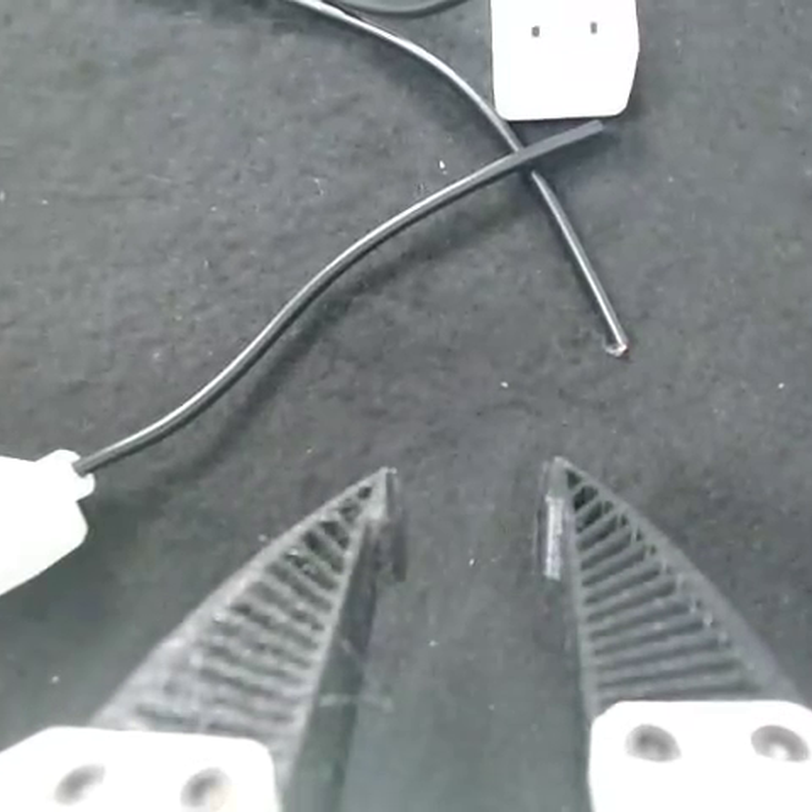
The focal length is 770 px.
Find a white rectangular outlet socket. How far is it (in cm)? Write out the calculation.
Location: (565, 54)
Opposite edges: (493, 60), (636, 60)
Size in pixels = 636 - 493 = 143 px
Physical size ~ 3.0 cm
Depth = focal length * physical size / size in pixels = 770 * 3.0 / 143 = 16.2 cm
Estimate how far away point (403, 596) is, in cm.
16.0
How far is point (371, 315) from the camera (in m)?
0.17
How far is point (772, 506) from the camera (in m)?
0.16
